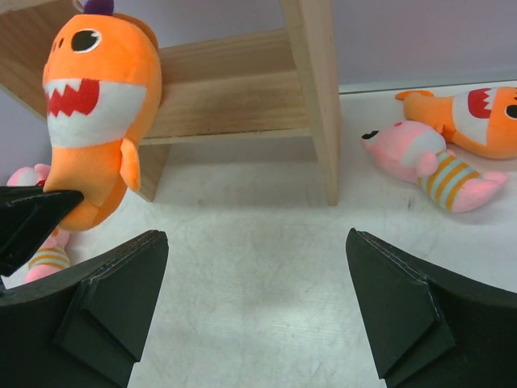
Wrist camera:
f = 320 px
<question>Sorting objects by depth in ascending order, with depth measured from the camera, which comes last, the striped doll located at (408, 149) or the orange fish toy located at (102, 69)?</question>
<answer>the striped doll</answer>
<question>Suppose a laser rangefinder on the camera measures both. Which reflection returns sooner, the orange fish toy or the striped doll?</question>
<answer>the orange fish toy</answer>
<question>If I crop a thin strip at a time from the left side, which of the striped doll or the orange fish toy stays in the picture longer?</question>
<answer>the striped doll</answer>
<question>Tearing strips off a print of this image starting at its bottom, which of the orange fish toy or the striped doll is torn away first?</question>
<answer>the striped doll</answer>
<question>Counting sideways only, which of the orange fish toy or the striped doll sits farther from the right side of the frame?</question>
<answer>the orange fish toy</answer>
